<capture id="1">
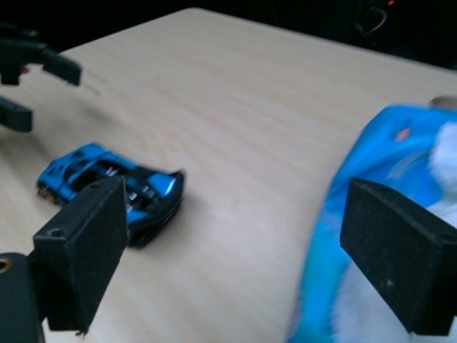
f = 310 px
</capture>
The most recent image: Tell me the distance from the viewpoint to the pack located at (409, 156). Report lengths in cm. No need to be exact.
The distance between the camera and the pack located at (409, 156) comes out to 20 cm.
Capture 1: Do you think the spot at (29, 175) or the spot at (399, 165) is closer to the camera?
Of the spot at (29, 175) and the spot at (399, 165), the camera is closer to the spot at (399, 165).
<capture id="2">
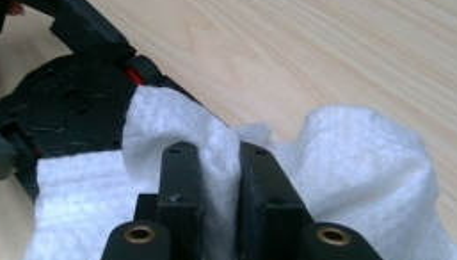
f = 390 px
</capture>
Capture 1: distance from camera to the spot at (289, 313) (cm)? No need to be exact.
The depth of the spot at (289, 313) is 20 cm.
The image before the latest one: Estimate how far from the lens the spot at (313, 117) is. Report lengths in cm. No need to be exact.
Seen from the camera, the spot at (313, 117) lies at a depth of 35 cm.
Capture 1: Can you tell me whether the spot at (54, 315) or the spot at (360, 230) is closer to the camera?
Of the spot at (54, 315) and the spot at (360, 230), the one in front from the camera's view is the spot at (54, 315).
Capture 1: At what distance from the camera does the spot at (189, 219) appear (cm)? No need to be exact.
The estimated depth of the spot at (189, 219) from the camera is 25 cm.
